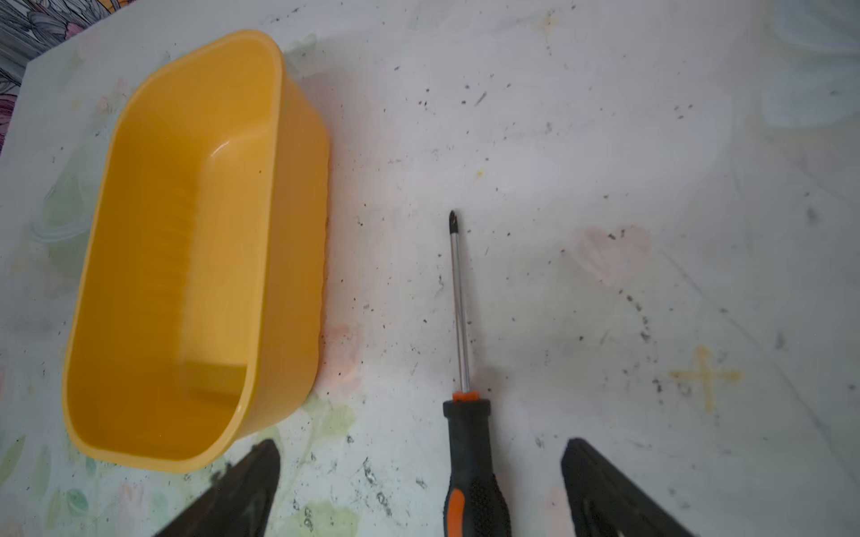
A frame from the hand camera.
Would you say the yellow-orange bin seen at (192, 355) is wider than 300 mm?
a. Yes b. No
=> b
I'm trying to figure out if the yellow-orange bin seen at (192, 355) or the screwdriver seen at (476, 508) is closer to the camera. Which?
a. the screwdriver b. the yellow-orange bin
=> a
